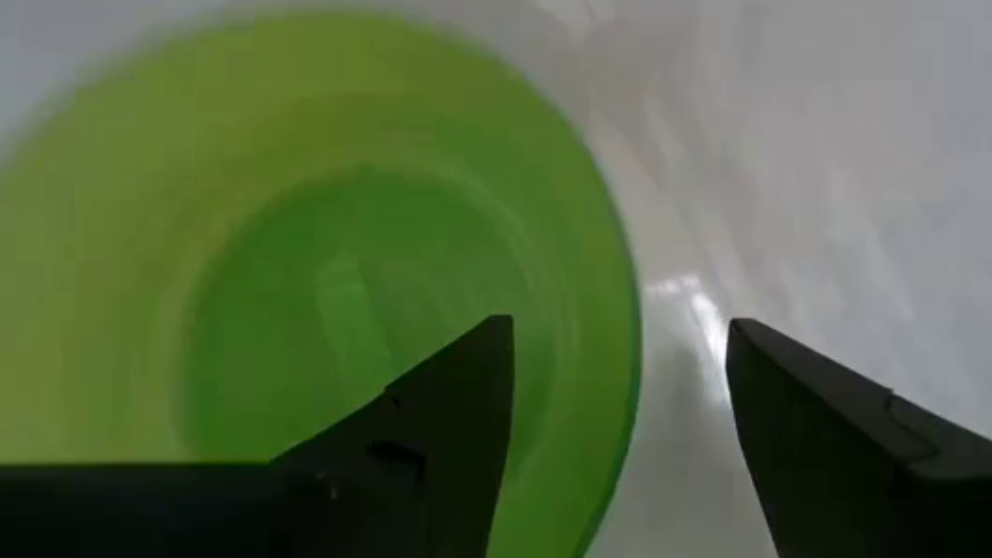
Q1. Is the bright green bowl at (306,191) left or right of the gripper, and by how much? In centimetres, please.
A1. Left: 7.6 centimetres

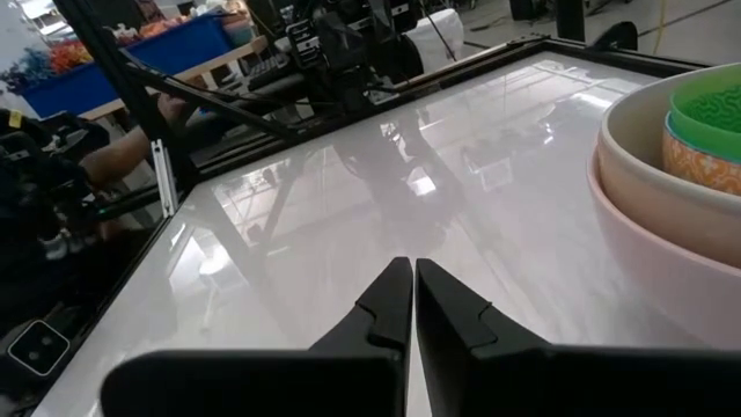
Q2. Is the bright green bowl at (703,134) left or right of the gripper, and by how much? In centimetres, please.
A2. Right: 13.9 centimetres

